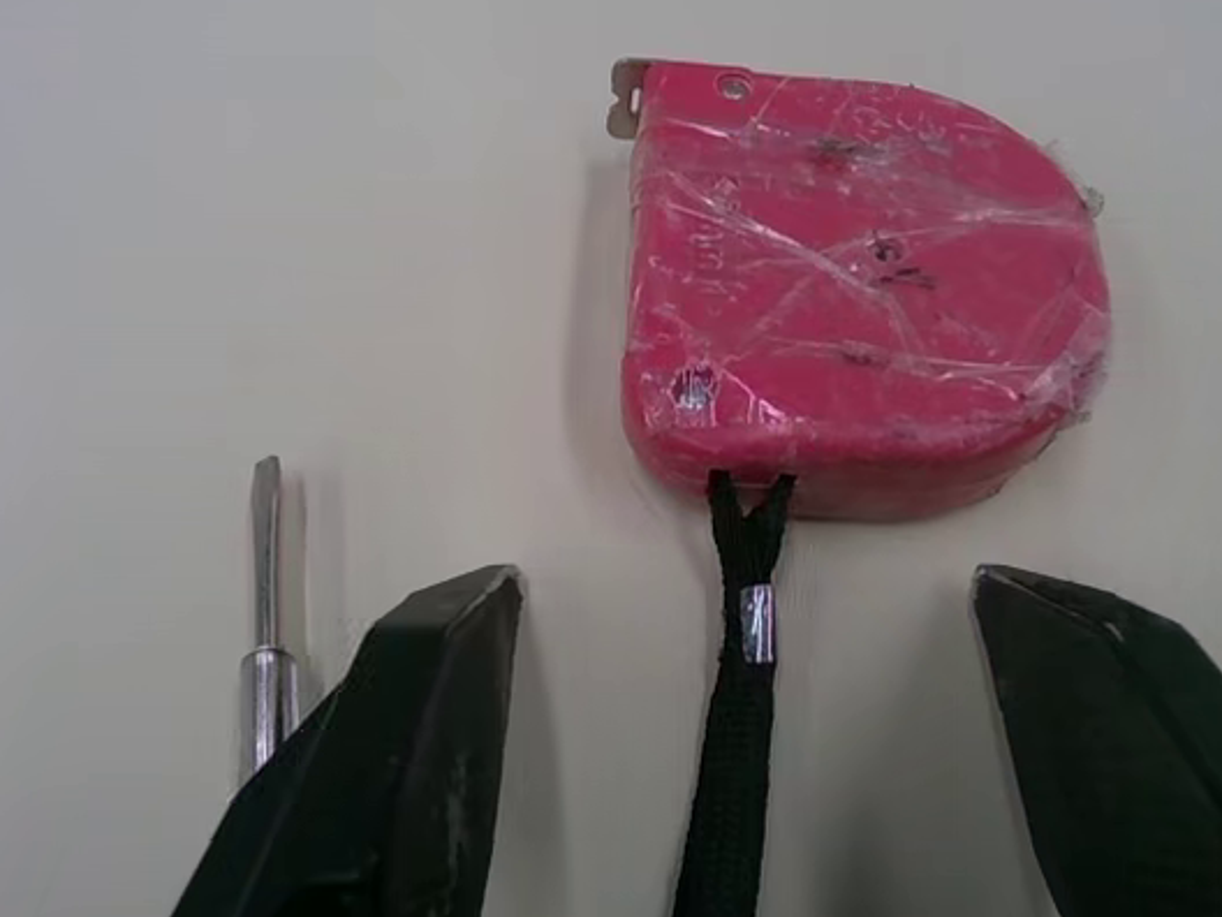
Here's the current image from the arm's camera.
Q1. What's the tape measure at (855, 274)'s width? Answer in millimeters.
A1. Close to 55 millimeters.

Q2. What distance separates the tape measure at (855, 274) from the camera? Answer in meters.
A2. 0.104 meters, roughly.

